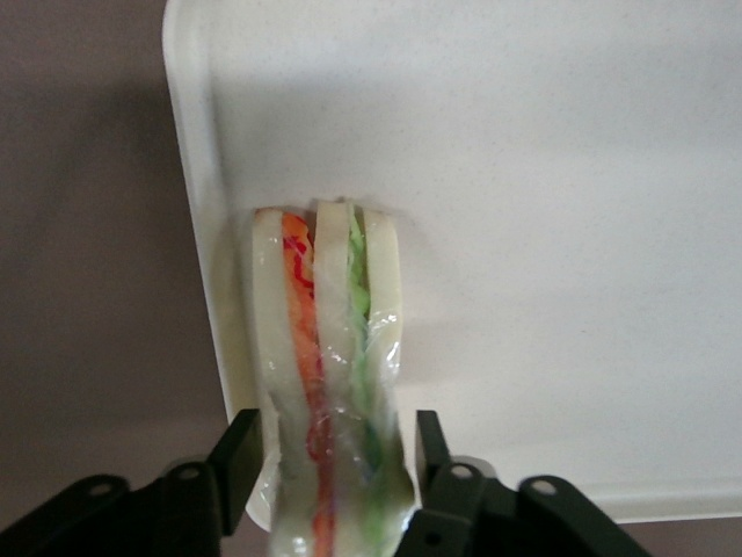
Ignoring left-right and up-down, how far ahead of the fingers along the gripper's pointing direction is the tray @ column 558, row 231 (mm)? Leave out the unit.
33

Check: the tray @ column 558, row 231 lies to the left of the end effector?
no

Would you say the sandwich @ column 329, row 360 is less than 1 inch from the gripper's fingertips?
no

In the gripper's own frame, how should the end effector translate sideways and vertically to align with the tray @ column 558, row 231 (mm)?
right 88, up 70

